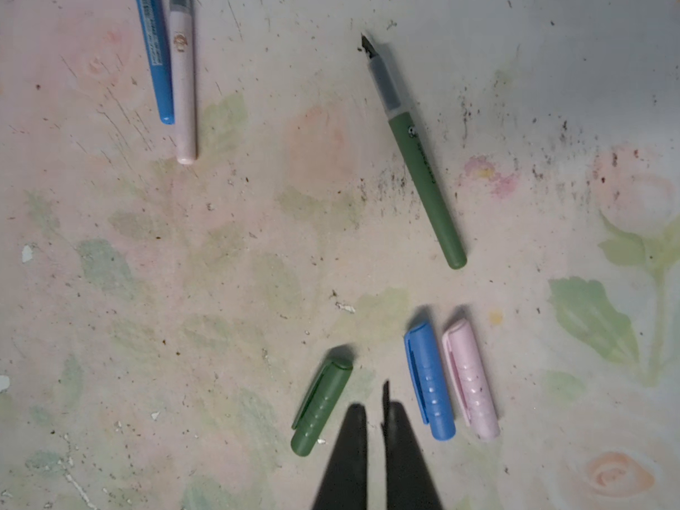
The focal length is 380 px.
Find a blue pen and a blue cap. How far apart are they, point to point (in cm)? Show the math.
Blue pen: at (154, 48), depth: about 21.9 cm
Blue cap: at (429, 382), depth: about 19.9 cm
Offset in the image plane: about 23.3 cm
Depth offset = 21.9 - 19.9 = 2.0 cm
Straight-line distance = sqrt(offset in the image plane^2 + depth offset^2) = sqrt(23.3^2 + 2.0^2) = 23.4 cm
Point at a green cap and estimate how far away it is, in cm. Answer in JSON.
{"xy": [321, 404], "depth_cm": 21.1}
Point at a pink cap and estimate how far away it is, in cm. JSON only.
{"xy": [469, 379], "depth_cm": 19.4}
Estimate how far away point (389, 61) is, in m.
0.202
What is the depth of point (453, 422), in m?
0.203
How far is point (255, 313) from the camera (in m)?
0.228
